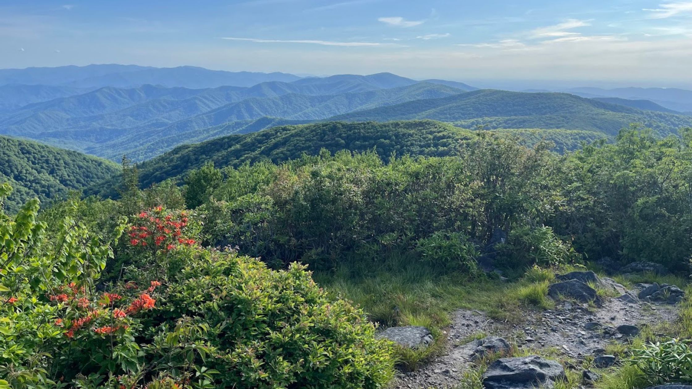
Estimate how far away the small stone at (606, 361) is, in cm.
459.8
